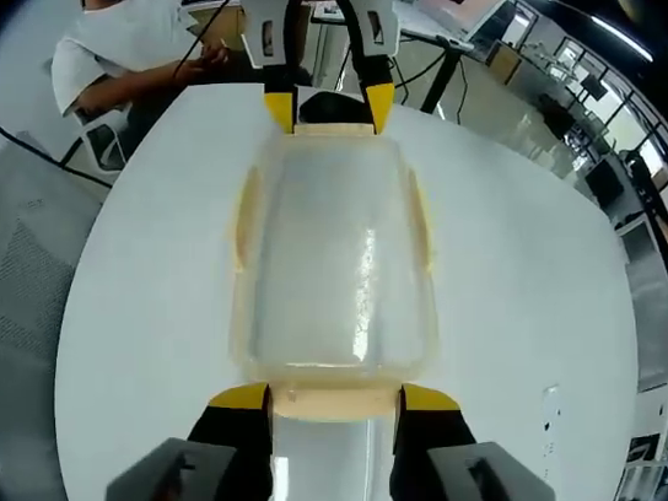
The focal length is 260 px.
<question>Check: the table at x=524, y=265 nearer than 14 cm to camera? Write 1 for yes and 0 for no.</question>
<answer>0</answer>
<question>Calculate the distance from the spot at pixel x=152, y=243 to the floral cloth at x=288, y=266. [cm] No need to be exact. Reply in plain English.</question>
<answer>The camera can't see the floral cloth from here.</answer>
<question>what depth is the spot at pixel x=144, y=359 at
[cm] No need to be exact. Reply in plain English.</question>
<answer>It's 17 cm away.</answer>
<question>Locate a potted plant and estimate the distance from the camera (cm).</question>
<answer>I don't see the potted plant anywhere in the frame.</answer>
